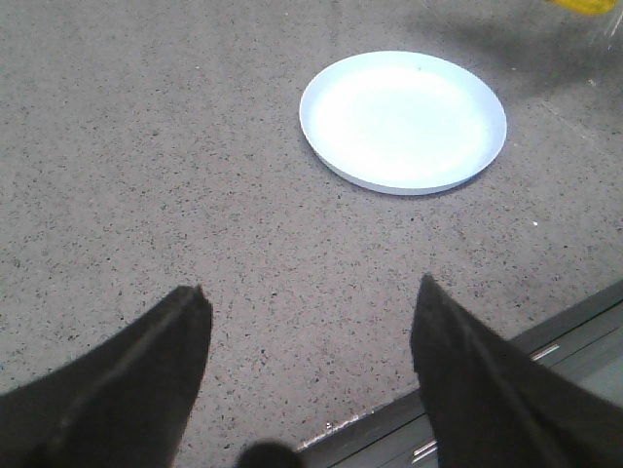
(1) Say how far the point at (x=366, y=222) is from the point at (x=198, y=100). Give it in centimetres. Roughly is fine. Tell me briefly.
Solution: ~21 cm
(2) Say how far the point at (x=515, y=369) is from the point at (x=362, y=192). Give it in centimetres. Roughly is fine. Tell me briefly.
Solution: ~32 cm
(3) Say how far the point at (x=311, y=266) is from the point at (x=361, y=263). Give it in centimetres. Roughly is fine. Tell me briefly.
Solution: ~4 cm
